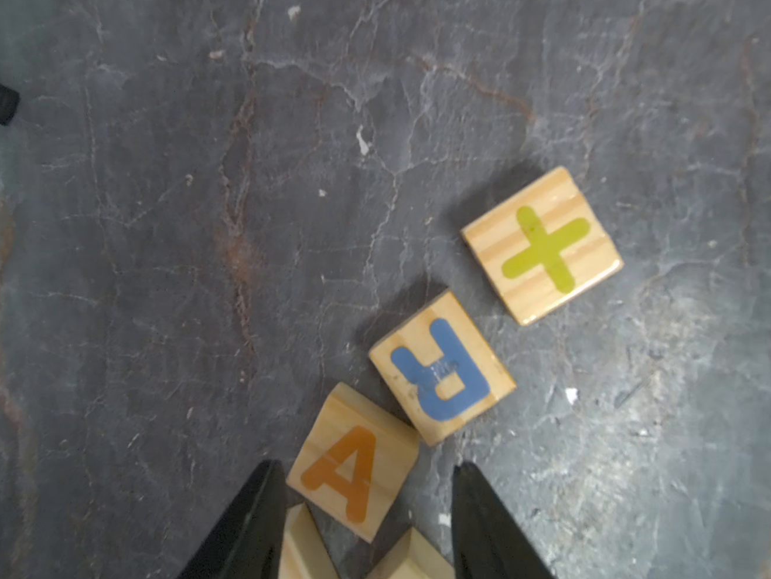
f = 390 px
fingertips—the yellow plus distance? Roughly is fine. approx. 0.07 metres
Follow the gripper's pointing line: does it get within 0.02 metres of the cube @ <357, 455>? yes
